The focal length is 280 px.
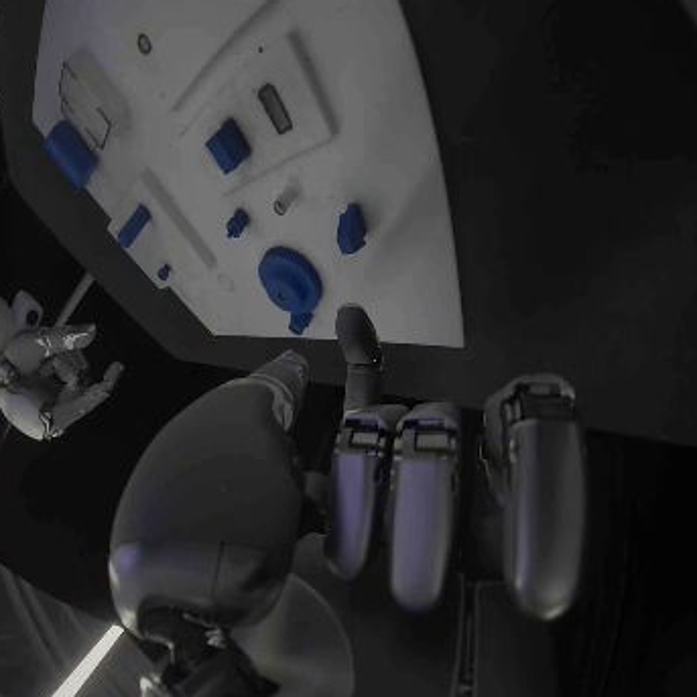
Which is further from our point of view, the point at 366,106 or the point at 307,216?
the point at 307,216

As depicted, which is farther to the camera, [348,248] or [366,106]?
[348,248]

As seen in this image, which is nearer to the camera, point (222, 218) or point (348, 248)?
point (348, 248)

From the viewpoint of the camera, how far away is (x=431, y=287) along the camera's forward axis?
0.660 ft

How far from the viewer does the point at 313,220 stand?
19.8cm

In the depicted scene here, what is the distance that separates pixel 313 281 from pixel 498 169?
15.8 cm

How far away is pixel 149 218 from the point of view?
0.752 ft

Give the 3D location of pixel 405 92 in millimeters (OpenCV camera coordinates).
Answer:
(30, -102, 116)

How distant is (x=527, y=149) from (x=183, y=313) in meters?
0.515

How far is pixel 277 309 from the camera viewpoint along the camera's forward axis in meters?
0.310

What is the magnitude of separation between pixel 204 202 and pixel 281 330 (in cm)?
15.7

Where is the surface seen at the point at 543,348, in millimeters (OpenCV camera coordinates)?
(161, -3, 198)

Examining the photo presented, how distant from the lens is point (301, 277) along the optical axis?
0.233 metres

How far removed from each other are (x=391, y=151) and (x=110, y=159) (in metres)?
0.286

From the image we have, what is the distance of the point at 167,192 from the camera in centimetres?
21.9

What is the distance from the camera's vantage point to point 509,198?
13.8 centimetres

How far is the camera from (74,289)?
1006 mm

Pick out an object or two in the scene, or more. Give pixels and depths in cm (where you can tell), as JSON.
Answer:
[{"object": "knob", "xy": [289, 273], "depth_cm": 23.4}, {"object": "board", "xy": [356, 53]}]
